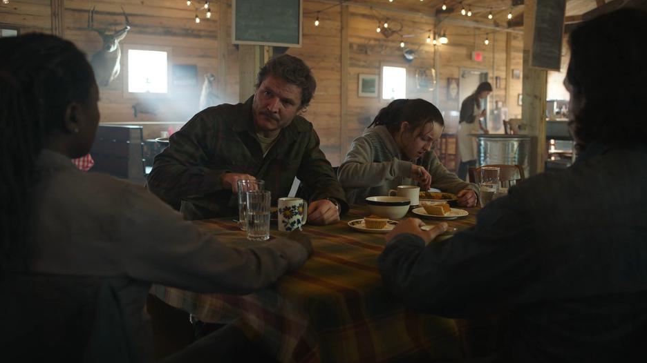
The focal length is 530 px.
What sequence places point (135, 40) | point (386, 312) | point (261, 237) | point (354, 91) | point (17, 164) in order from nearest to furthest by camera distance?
point (17, 164) → point (386, 312) → point (261, 237) → point (135, 40) → point (354, 91)

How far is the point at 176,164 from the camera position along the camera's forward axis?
7.61ft

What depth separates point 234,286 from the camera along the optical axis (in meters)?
1.10

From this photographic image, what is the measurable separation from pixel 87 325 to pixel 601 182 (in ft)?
3.21

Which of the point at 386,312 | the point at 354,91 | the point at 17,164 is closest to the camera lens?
the point at 17,164

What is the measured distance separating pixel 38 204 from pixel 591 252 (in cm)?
99

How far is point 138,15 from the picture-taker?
7.75m

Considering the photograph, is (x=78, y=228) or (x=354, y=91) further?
(x=354, y=91)

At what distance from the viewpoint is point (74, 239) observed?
3.03 feet

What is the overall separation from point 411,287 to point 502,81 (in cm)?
1181

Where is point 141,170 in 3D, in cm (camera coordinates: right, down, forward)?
(-238, -15, 696)

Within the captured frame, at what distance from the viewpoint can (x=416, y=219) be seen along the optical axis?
1514 millimetres

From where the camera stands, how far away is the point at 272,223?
195cm

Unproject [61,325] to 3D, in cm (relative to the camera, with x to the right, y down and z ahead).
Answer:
(-45, 25, 92)

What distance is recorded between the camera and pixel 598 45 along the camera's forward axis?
1022mm

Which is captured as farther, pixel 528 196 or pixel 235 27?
pixel 235 27

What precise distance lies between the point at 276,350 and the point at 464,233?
521 millimetres

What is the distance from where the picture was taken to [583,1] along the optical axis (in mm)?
10587

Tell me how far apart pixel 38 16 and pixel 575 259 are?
7992 millimetres

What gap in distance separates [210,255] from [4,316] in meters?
0.36

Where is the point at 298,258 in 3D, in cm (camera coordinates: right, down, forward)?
(-6, 20, 135)

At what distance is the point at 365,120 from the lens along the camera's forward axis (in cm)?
1003
